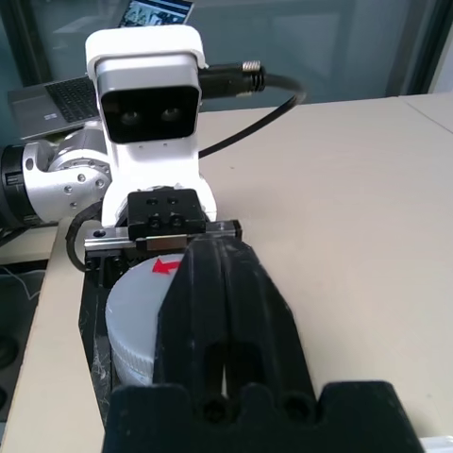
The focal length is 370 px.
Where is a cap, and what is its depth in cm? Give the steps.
Location: (135, 316)
Opposite edges: (120, 380), (149, 259)
Apparent span = √((149 - 120)² + (380 - 259)²) = 124 px
True span ≈ 4.3 cm
Distance = focal length · true span / apparent span = 370 · 4.3 / 124 = 12.8 cm
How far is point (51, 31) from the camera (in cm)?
129.0
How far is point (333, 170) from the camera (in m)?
0.540
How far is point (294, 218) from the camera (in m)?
0.451
